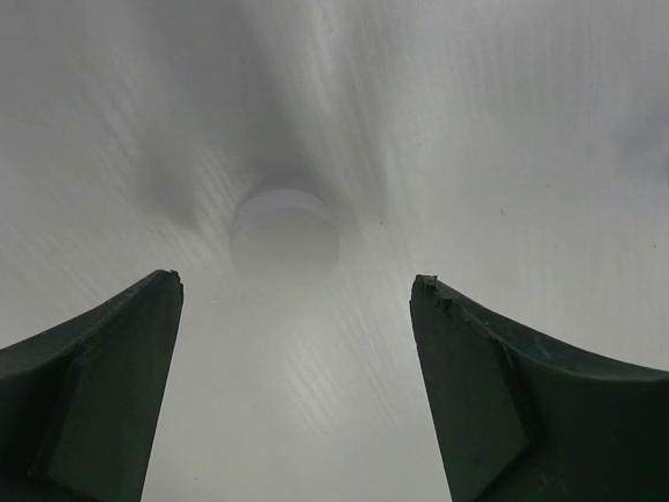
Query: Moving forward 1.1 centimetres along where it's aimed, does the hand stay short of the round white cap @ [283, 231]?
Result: Yep.
